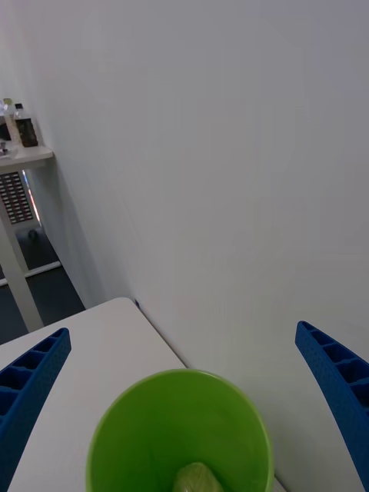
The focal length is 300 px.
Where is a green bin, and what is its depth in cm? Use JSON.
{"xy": [147, 434], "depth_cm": 35.1}
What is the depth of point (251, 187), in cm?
30.7
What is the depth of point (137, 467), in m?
0.339
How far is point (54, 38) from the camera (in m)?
0.729
